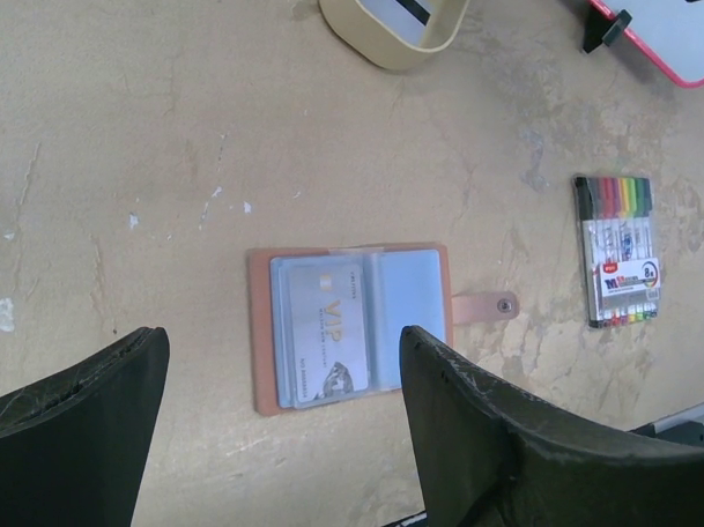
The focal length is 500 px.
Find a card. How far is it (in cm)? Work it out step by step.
Pixel: (326, 284)
Endpoints: (324, 266), (332, 395)
Apparent size = sqrt((332 - 324)**2 + (395 - 266)**2) = 129 px
True size ~ 8.5 cm
Depth = focal length * true size / apparent size = 500 * 8.5 / 129 = 32.9 cm
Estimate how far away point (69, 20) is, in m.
0.282
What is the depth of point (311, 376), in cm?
31.9
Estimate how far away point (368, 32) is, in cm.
33.9
